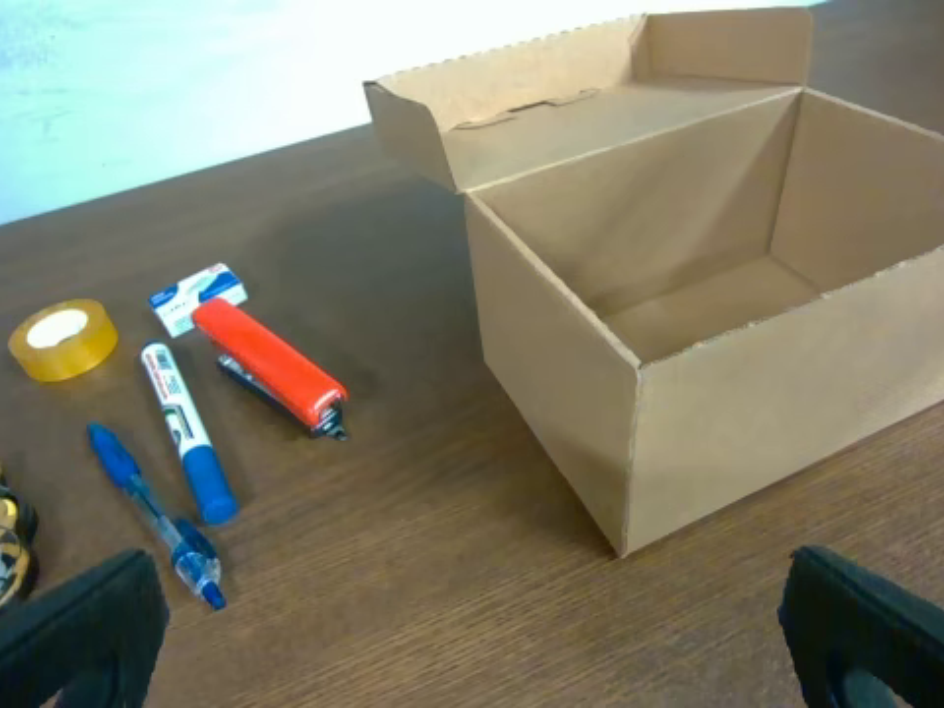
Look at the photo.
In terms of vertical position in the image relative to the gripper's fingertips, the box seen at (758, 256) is further up.
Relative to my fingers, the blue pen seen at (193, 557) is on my left.
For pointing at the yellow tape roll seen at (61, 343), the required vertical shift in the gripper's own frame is down.
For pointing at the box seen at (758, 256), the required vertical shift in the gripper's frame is down.
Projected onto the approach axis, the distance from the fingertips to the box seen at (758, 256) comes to 29.9 centimetres.
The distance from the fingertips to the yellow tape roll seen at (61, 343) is 36.5 centimetres.
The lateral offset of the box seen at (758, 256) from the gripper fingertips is 16.6 centimetres to the right.
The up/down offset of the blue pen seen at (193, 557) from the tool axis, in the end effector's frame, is 11.7 centimetres down.
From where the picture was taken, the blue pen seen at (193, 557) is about 26.1 centimetres away.
